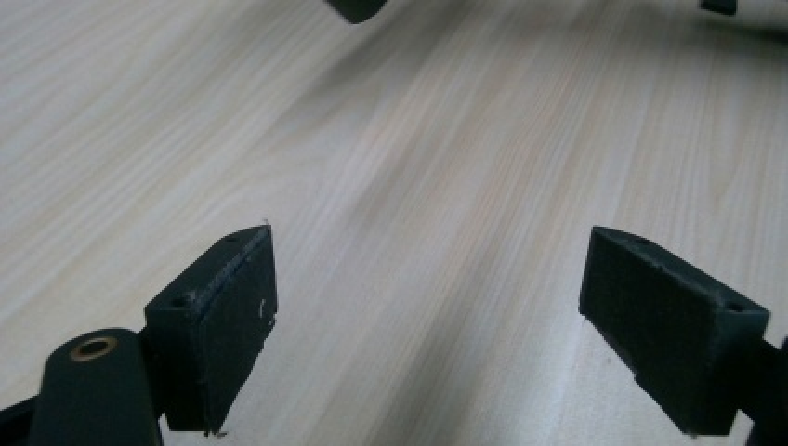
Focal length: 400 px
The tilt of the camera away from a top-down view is 31°.
